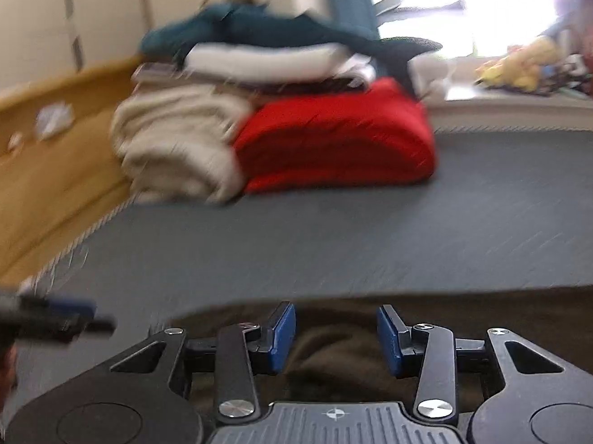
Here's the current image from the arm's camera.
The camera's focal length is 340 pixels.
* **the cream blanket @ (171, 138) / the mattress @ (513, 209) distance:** 104.7 centimetres
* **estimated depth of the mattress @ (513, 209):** 70.8 centimetres
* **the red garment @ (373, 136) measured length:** 58.2 centimetres
